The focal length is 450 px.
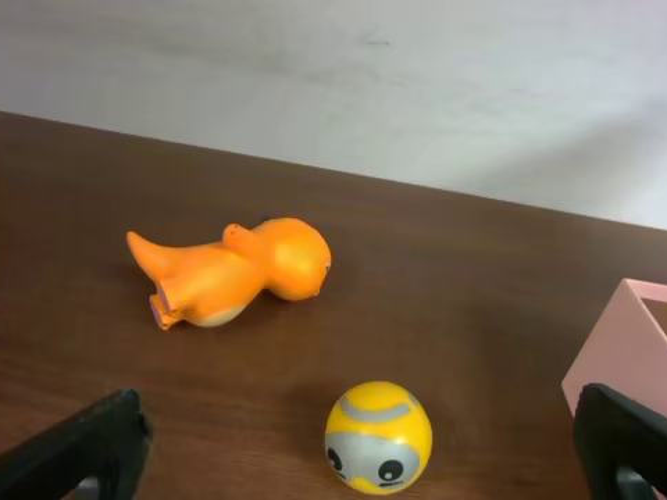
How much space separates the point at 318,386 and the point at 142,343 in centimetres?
12.8

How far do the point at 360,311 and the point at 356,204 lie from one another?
0.198 meters

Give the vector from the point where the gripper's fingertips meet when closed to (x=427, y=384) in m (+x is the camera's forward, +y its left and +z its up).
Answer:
(0.225, -0.062, -0.062)

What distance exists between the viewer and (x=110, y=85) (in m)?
0.621

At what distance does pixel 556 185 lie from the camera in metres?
0.595

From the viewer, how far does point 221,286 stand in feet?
1.042

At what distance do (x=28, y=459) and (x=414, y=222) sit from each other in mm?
483

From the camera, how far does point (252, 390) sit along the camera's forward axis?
300 mm

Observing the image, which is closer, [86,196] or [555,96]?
[86,196]

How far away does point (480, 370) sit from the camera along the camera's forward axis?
337 millimetres

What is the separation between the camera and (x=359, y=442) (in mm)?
226

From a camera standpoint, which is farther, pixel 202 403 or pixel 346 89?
pixel 346 89

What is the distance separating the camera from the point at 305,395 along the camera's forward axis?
11.84 inches

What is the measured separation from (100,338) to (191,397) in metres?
0.086

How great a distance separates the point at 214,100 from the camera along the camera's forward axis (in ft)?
2.000

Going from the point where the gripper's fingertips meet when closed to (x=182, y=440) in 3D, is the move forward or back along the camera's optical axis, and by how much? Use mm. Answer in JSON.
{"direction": "forward", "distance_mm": 170}

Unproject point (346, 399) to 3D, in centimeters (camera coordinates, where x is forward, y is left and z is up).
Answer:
(24.1, -0.7, -8.0)

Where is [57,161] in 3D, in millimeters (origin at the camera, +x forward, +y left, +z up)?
(551, 323, 104)

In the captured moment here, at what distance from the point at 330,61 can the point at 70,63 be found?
0.346 metres

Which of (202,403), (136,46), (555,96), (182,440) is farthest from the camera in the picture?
(136,46)

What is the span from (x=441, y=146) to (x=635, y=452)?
0.556 m

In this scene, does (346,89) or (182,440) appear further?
(346,89)

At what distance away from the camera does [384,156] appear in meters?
0.612

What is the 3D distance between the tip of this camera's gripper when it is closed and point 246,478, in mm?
186

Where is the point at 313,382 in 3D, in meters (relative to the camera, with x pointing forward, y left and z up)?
(0.311, 0.013, -0.091)

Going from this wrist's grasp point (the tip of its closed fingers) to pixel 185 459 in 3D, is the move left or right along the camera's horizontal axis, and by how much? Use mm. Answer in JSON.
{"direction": "left", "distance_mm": 88}

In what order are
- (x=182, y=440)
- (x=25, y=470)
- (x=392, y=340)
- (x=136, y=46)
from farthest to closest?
(x=136, y=46), (x=392, y=340), (x=182, y=440), (x=25, y=470)
